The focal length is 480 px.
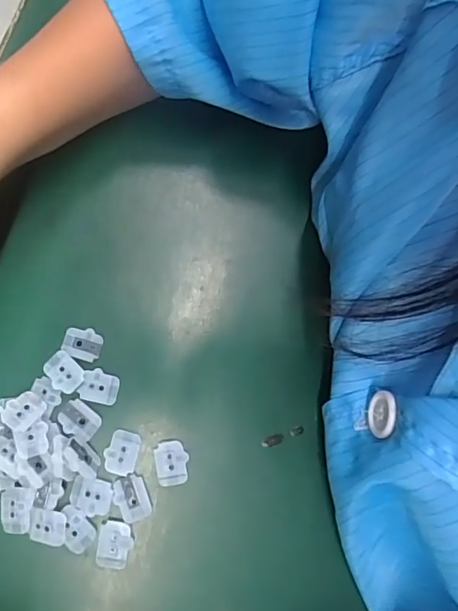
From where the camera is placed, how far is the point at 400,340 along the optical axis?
228 millimetres

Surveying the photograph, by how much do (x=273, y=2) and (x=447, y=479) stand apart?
21.0 centimetres

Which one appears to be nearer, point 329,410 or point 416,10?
point 416,10

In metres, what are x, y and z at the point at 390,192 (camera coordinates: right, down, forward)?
(0.062, -0.047, 0.202)

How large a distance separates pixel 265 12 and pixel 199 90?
5.3 centimetres

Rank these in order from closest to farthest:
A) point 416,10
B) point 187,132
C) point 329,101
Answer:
1. point 416,10
2. point 329,101
3. point 187,132

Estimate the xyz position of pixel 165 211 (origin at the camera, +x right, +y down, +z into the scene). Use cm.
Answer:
(-4.1, -5.9, 28.7)

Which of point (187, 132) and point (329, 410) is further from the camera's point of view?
point (187, 132)

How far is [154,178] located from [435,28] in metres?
0.16

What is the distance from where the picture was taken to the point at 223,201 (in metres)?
0.29

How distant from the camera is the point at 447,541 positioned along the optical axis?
0.688 feet

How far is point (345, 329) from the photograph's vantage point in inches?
9.58

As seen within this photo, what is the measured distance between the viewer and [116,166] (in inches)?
11.11

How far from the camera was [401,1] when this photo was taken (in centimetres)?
20.4

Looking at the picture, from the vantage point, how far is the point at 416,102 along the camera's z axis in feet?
0.63

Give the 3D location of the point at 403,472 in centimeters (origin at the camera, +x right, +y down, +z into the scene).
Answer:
(6.4, 6.3, 20.7)

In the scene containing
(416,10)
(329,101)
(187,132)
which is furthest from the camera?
(187,132)

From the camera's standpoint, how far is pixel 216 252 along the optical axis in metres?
0.29

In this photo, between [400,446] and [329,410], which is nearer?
[400,446]

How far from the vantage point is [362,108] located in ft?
0.78

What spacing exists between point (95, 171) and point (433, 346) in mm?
201

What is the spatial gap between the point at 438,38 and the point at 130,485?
0.24 meters

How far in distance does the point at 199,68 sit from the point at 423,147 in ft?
0.41
